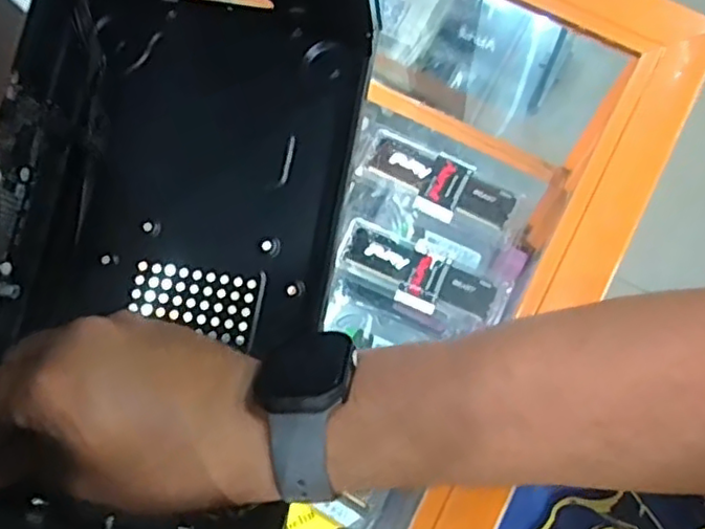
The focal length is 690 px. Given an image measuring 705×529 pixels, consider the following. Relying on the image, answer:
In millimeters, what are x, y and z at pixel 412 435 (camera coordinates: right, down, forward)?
(23, 64, 263)

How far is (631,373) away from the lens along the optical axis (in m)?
0.253

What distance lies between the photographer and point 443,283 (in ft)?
1.948

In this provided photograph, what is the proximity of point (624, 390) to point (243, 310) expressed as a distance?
18.4 centimetres

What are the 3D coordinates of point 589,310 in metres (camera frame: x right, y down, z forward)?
(0.097, 0.019, 0.279)

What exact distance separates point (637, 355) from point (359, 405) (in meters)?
0.107

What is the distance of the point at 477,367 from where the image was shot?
0.888 ft

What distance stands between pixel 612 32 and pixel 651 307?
164 millimetres

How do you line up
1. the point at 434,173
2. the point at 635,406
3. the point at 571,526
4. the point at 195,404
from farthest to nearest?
the point at 434,173 → the point at 571,526 → the point at 195,404 → the point at 635,406

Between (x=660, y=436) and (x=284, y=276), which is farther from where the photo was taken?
(x=284, y=276)

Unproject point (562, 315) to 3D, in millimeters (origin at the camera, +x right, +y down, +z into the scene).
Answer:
(86, 21, 281)

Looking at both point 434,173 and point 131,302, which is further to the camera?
point 434,173

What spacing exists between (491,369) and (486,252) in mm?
342

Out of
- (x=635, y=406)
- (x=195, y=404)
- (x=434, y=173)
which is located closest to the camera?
(x=635, y=406)

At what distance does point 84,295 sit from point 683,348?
276 millimetres

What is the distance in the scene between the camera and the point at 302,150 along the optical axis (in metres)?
0.359

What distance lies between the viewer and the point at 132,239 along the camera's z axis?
0.360m

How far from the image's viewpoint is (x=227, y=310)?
0.351m

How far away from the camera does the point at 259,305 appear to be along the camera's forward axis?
1.142 ft

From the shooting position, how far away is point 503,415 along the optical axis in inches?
10.18

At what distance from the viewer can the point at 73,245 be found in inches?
14.04

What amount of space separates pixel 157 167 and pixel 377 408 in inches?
6.91

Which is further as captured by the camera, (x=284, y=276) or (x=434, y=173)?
(x=434, y=173)
